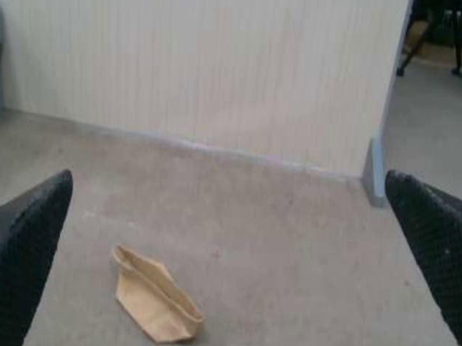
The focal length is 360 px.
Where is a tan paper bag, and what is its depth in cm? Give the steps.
Position in the image: (156, 294)
Endpoints: (113, 251), (188, 341)
Span in pixels = sqrt((188 - 113)^2 + (341 - 251)^2) = 117 px
Physical span: about 20.4 cm
Distance from the camera = focal length * physical span / span in pixels = 360 * 20.4 / 117 = 62.8 cm
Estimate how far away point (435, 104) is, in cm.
201.7
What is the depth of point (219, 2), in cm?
101.4
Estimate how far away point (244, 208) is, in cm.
90.5
